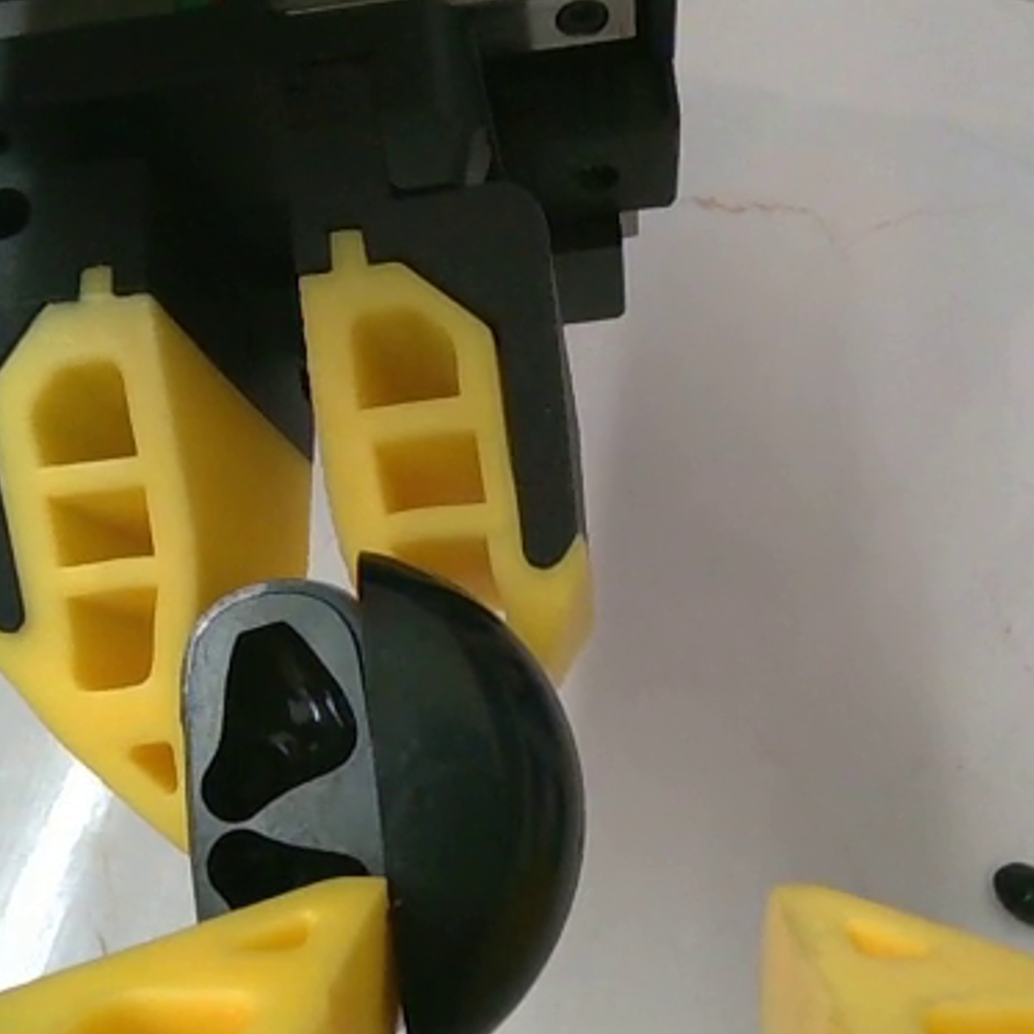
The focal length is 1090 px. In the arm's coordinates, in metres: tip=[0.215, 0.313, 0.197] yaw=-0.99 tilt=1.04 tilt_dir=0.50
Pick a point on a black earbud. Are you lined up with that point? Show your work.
Black earbud: at (1029, 891)
Spot straight below the gripper: (582, 934)
Error right in the picture ≈ 0.145 m
Error up in the picture ≈ 0.057 m
Picture right, in the arm's axes = (cos(yaw), sin(yaw)) = (cos(-0.99), sin(-0.99)) = (0.549, -0.836)
Picture up, in the arm's axes = (-sin(yaw), cos(yaw)) = (0.836, 0.549)
Move = error right × picture right + error up × picture up = 0.145 × (0.549, -0.836) + 0.057 × (0.836, 0.549) = (0.127, -0.090) m
Goal = tip + move = (0.215, 0.313) + (0.127, -0.090) = (0.342, 0.223) m
Length of the move = √(0.127² + (-0.090)²) = 0.156 m
Lined up (within 0.02 m)? 0.156 ≥ 0.02, so no
